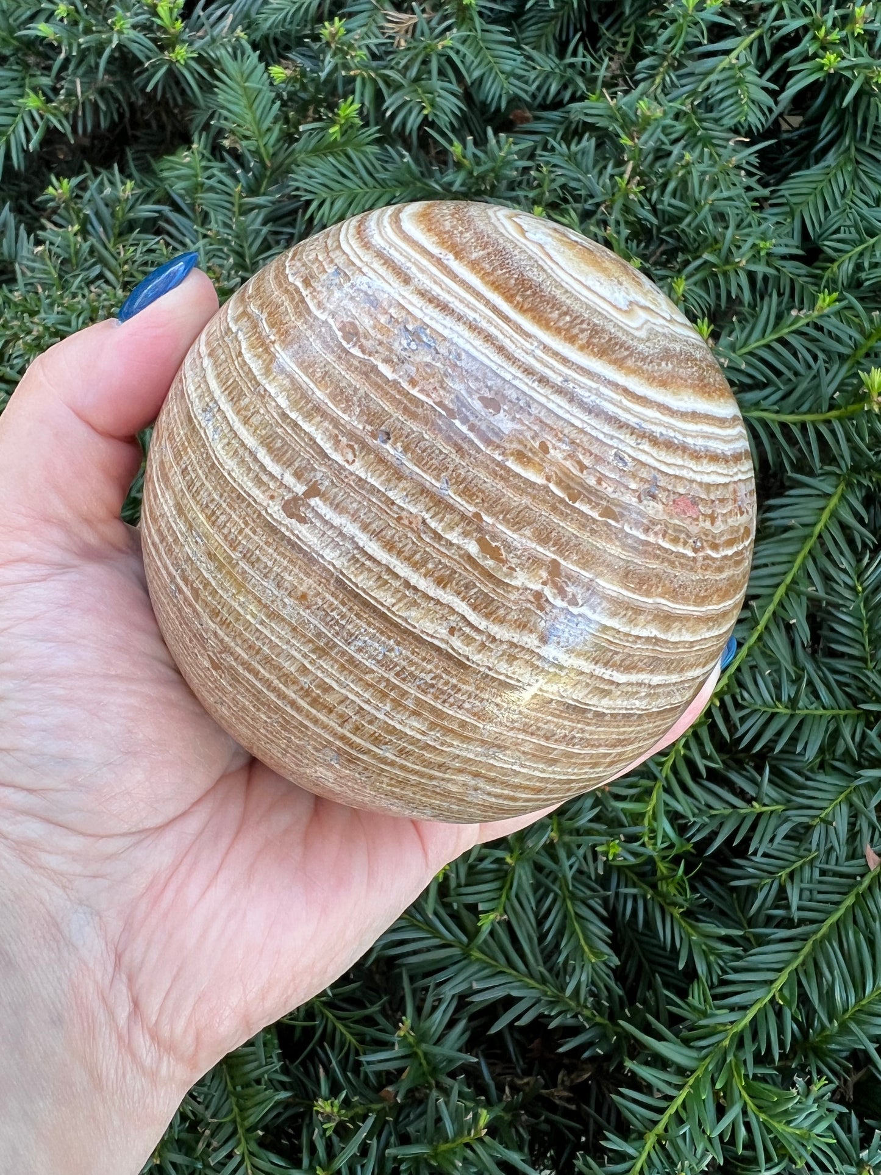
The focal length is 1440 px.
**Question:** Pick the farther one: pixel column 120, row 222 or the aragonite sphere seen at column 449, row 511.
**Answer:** The more distant is pixel column 120, row 222.

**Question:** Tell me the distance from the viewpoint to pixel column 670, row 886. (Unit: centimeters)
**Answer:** Roughly 34.0 cm from the viewpoint.

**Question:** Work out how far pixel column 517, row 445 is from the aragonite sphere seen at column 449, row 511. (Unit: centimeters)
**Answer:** Somewhere around 1.6 cm.

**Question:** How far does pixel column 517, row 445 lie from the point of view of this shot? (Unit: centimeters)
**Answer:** Estimated at 24.6 cm.

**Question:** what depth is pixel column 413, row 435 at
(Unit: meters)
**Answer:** It's roughly 0.247 m from the lens.

